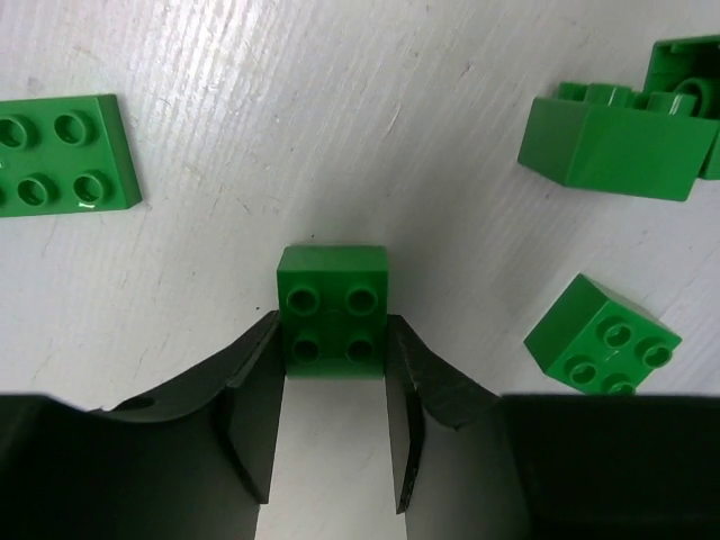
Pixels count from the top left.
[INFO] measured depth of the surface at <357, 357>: 0.137 metres
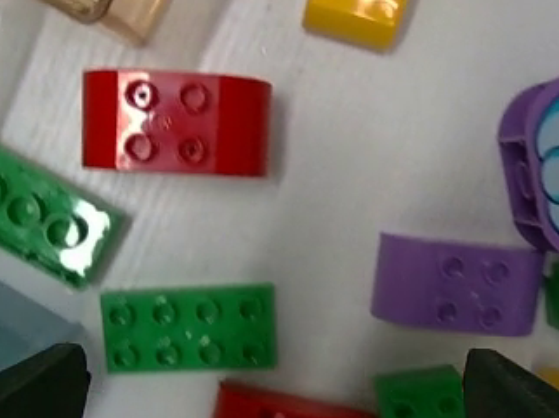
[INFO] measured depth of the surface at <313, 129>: 0.256 metres
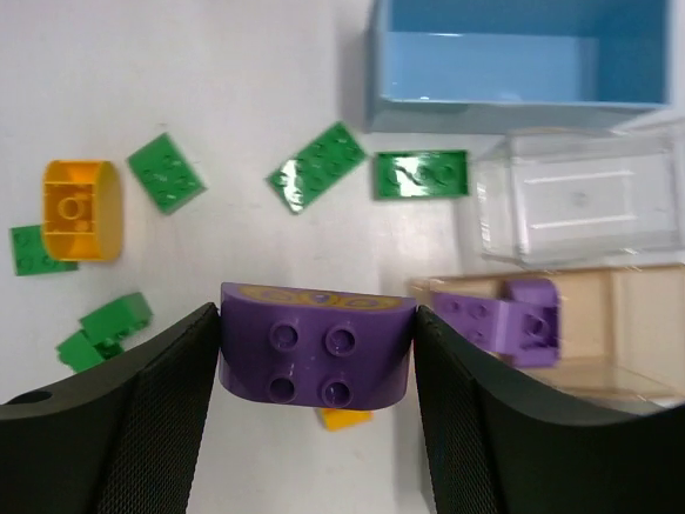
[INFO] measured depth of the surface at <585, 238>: 0.334 metres
